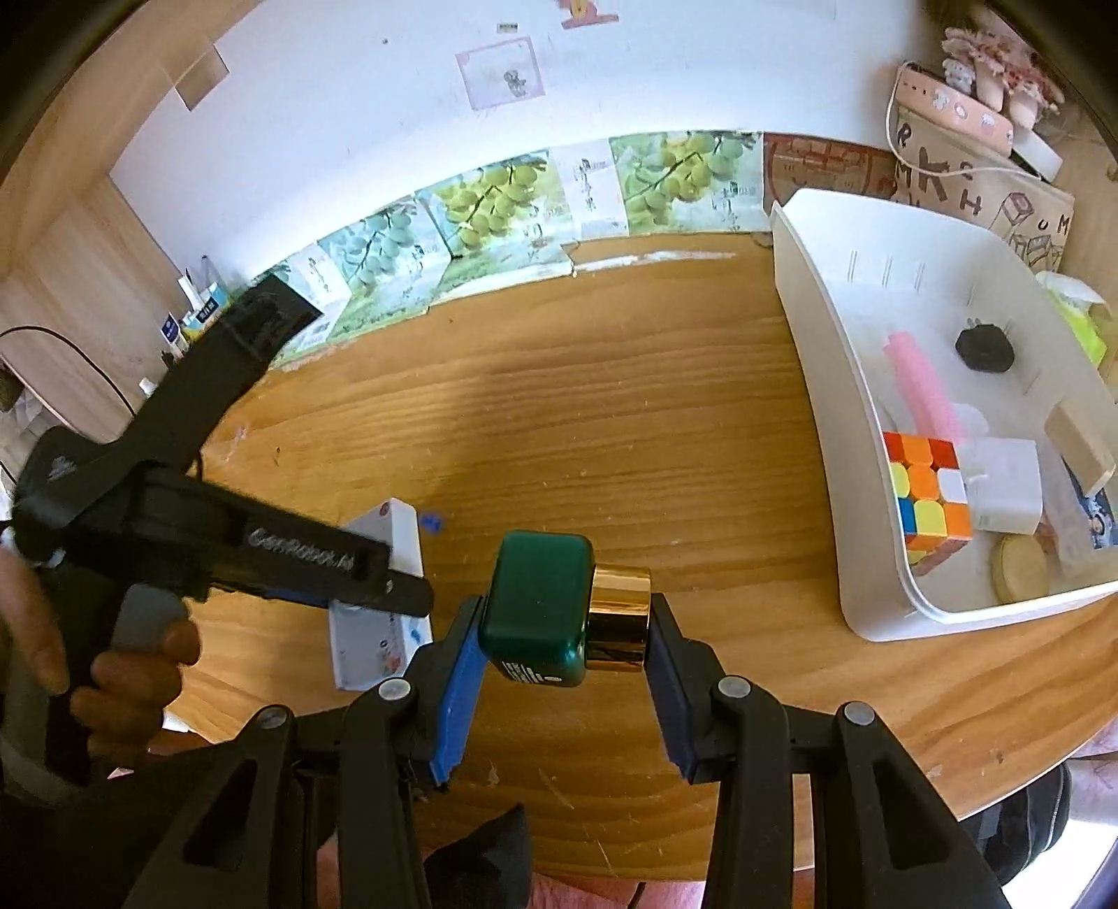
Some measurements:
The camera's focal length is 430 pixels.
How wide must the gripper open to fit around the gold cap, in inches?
0.6 inches.

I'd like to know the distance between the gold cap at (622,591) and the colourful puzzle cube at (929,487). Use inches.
7.0 inches.

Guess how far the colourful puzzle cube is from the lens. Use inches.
6.3 inches.

